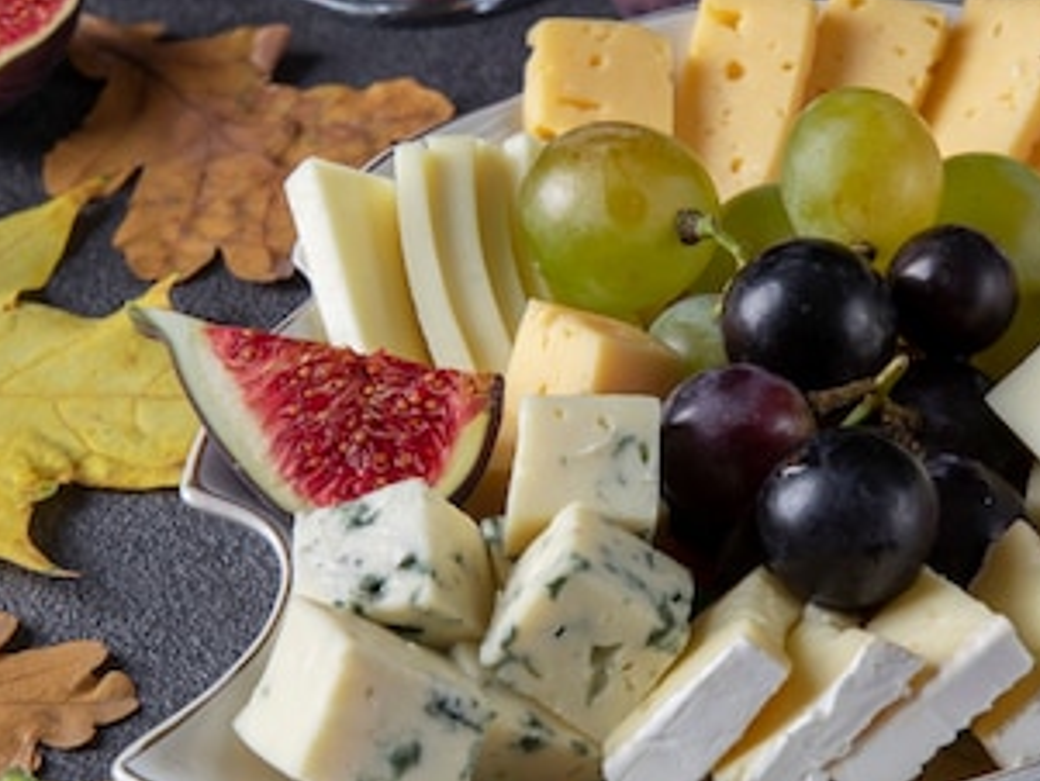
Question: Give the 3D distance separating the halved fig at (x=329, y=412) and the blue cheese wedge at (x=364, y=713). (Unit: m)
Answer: 0.083 m

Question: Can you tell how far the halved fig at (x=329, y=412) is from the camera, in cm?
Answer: 57.9 cm

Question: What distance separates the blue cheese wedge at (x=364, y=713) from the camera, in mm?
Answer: 510 mm

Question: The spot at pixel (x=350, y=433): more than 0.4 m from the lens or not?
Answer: Yes

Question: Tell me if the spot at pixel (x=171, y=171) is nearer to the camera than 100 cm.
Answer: Yes

